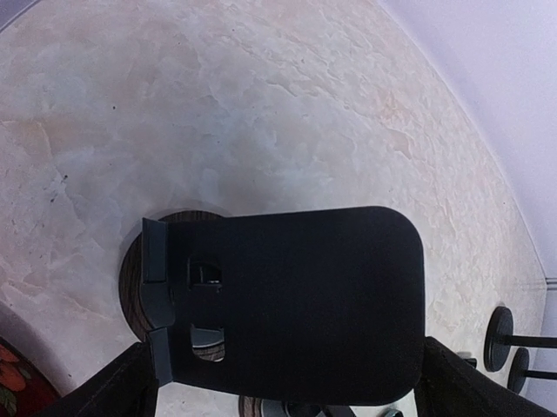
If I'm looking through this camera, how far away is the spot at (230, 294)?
Approximately 11.2 cm.
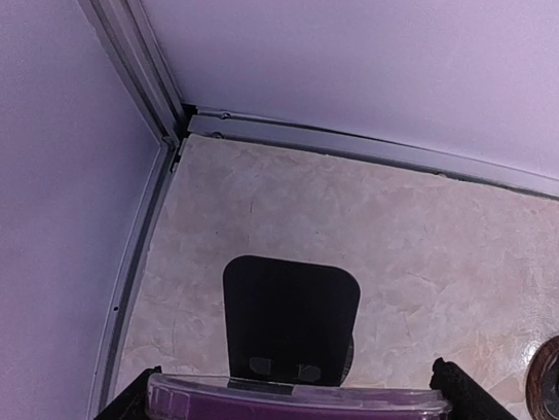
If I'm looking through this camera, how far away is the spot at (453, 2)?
Approximately 18.9 cm.
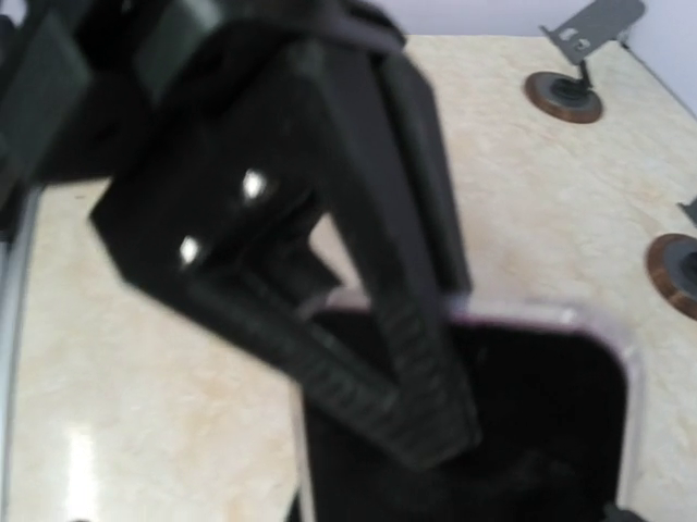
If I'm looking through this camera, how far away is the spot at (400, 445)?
Approximately 10.5 cm.
